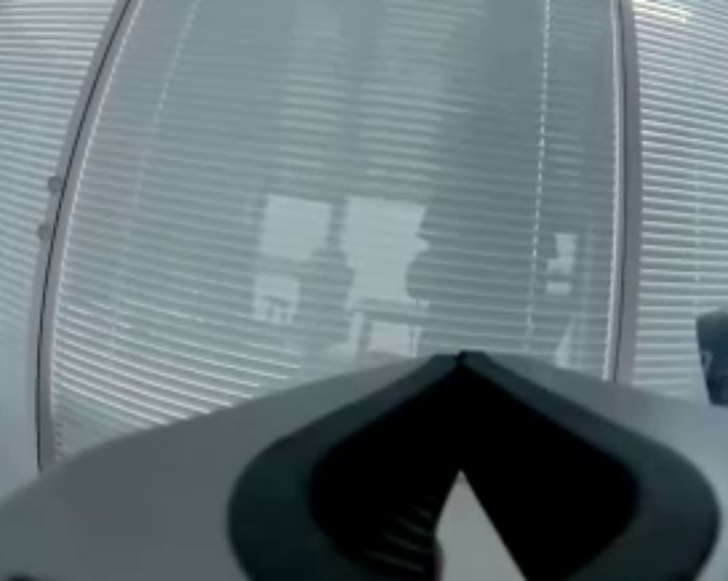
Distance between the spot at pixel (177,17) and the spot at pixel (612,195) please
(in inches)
35.2 in
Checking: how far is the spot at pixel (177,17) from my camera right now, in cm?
65.6 cm
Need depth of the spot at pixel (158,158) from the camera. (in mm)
681 mm
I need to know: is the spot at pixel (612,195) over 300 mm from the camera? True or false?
true
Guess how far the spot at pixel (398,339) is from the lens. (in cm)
65.8 cm
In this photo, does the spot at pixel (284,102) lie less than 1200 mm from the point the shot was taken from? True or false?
true
